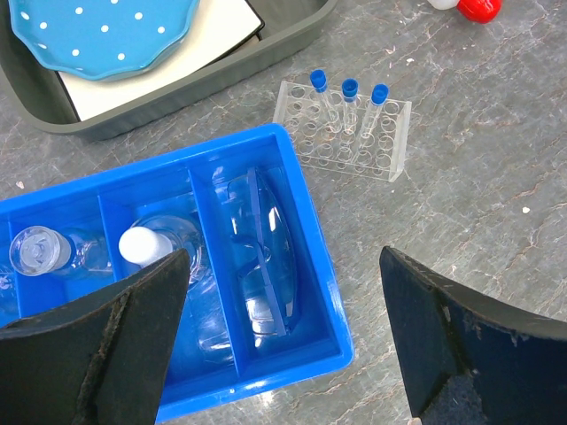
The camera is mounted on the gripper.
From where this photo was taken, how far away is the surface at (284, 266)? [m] 0.340 metres.
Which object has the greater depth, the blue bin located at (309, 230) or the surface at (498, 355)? The blue bin located at (309, 230).
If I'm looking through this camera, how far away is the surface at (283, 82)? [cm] 35.0 centimetres.
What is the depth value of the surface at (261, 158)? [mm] 323 millimetres.
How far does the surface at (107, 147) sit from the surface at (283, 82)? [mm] 205 millimetres.
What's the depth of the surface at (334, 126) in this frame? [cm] 36.3 centimetres.
